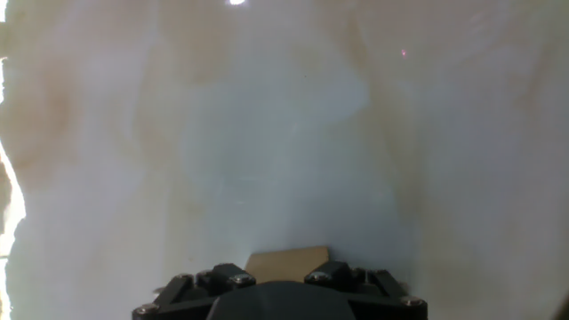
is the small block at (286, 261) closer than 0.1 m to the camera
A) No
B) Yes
A
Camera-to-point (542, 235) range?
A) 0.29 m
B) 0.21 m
A
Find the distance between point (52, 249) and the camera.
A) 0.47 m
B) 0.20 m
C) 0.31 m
C
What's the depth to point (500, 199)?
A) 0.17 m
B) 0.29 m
B
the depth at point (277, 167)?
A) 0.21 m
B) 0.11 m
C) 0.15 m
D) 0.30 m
D
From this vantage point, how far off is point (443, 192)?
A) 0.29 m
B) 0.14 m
A
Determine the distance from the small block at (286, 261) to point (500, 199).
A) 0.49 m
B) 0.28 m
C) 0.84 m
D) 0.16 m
D
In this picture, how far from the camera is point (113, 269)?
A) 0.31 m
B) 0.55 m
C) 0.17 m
A
